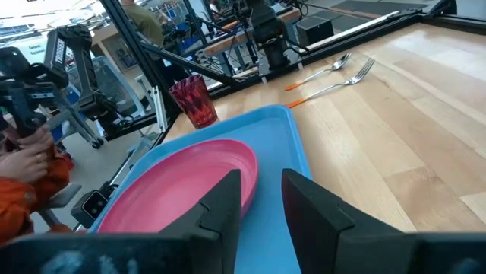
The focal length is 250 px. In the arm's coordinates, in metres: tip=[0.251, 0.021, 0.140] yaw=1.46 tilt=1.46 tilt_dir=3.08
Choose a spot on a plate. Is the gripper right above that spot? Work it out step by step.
Plate: at (165, 191)
Spot straight below the gripper: below the picture
Gap right in the picture ≈ -0.211 m
Gap up in the picture ≈ 0.238 m
Picture right, in the arm's axes = (cos(yaw), sin(yaw)) = (cos(1.46), sin(1.46)) = (0.111, 0.994)
Picture up, in the arm's axes = (-sin(yaw), cos(yaw)) = (-0.994, 0.111)
Move = gap right × picture right + gap up × picture up = -0.211 × (0.111, 0.994) + 0.238 × (-0.994, 0.111) = (-0.260, -0.183) m
New position = tip + move = (0.251, 0.021) + (-0.260, -0.183) = (-0.009, -0.162) m
Distance to move = √((-0.260)² + (-0.183)²) = 0.318 m
Lined up (within 0.02 m)? 0.318 ≥ 0.02, so no
